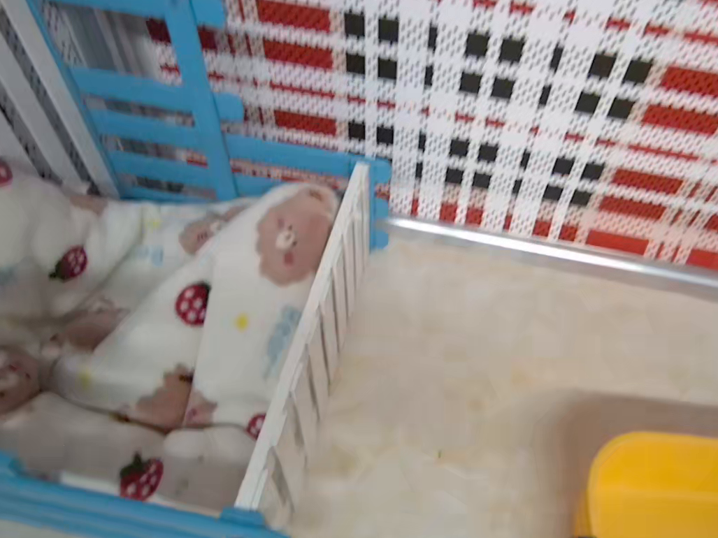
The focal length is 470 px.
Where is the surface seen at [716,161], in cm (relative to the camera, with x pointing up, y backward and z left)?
(9.8, -43.2, -34.9)

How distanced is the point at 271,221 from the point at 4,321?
0.192 meters

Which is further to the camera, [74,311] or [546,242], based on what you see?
[546,242]

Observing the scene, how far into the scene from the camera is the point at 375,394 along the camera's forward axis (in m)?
0.386

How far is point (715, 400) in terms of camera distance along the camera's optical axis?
376mm

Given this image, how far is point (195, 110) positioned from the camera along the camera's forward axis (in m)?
0.417

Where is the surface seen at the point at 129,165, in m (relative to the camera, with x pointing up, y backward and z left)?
(0.092, -0.491, 0.219)

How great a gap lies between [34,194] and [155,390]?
0.516 ft

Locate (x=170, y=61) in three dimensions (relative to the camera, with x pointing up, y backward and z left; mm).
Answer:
(194, -510, 186)

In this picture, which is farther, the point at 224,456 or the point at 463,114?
the point at 463,114

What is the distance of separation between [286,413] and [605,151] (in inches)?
15.37

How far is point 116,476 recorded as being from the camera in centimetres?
29.5

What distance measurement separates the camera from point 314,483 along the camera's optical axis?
0.341m

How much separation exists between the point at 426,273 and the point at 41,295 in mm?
320

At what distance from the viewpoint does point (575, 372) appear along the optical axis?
1.304 feet

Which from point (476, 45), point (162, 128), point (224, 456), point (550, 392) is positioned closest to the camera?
point (224, 456)

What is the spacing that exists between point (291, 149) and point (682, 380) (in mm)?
400

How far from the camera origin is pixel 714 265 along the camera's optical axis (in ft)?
1.660

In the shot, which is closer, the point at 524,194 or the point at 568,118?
the point at 568,118

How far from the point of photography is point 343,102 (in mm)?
495

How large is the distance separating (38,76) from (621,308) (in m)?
0.547

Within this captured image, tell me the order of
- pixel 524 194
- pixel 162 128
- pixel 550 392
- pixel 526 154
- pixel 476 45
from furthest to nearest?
pixel 524 194 → pixel 526 154 → pixel 162 128 → pixel 476 45 → pixel 550 392

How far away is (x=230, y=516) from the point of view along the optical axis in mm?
233
